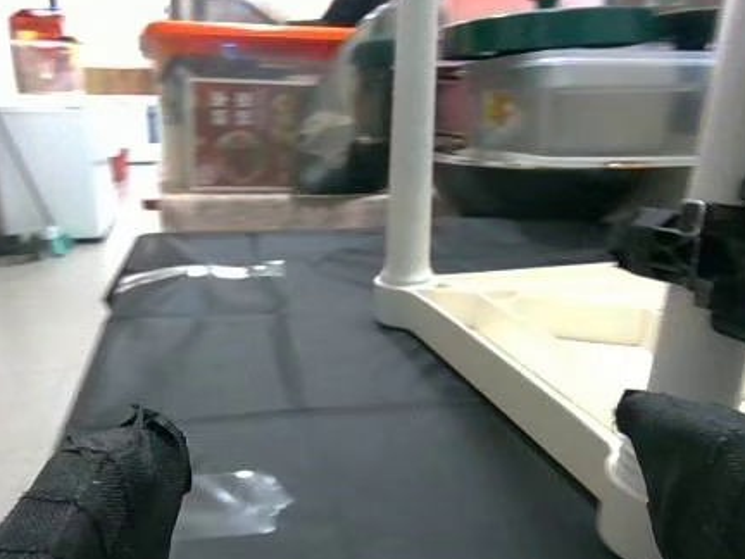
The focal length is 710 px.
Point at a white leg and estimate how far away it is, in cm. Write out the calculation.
Position in the image: (407, 268)
Opposite edges: (392, 116), (433, 119)
Size in the image = √((433 − 392)² + (119 − 116)²) = 41 px
Real size ≈ 3.2 cm
Depth = focal length × real size ÷ size in the image = 710 × 3.2 ÷ 41 = 55.4 cm
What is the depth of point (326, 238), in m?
0.889
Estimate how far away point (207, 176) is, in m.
1.251
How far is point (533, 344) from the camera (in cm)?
44.0
